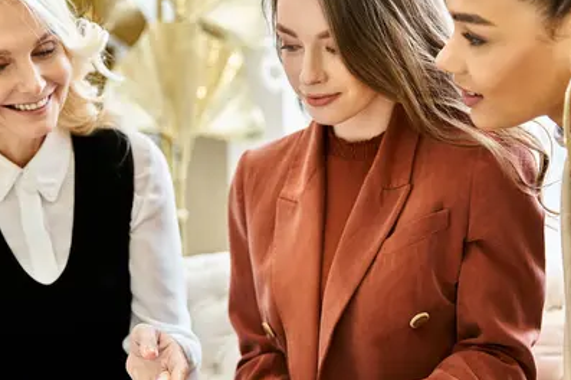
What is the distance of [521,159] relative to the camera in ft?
4.97

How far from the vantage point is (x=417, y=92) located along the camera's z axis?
1.50 m

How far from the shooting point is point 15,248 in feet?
5.65

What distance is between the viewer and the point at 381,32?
1.46 m

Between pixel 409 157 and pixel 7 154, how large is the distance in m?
0.68

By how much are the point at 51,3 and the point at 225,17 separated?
1.30m

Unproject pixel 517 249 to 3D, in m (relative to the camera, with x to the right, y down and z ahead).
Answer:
(0.31, 0.08, 1.47)

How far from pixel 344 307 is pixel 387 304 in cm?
6

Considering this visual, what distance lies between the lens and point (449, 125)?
60.0 inches

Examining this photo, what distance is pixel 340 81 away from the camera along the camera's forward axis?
146cm

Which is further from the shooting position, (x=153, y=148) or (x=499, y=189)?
(x=153, y=148)

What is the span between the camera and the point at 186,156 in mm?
2979

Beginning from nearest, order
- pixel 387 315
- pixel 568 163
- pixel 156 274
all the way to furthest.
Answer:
pixel 568 163
pixel 387 315
pixel 156 274

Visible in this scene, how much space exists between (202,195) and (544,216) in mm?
2046

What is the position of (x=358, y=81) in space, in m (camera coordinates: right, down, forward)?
(0.10, -0.15, 1.47)

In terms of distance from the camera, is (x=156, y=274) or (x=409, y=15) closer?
(x=409, y=15)

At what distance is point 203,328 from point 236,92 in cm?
99

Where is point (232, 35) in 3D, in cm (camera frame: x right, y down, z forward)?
(-15, -43, 298)

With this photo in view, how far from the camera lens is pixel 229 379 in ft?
7.10

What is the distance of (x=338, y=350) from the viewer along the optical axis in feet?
4.99

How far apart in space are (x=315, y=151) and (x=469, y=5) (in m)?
0.46

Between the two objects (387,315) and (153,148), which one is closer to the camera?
(387,315)

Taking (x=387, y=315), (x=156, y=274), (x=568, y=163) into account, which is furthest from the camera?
(x=156, y=274)
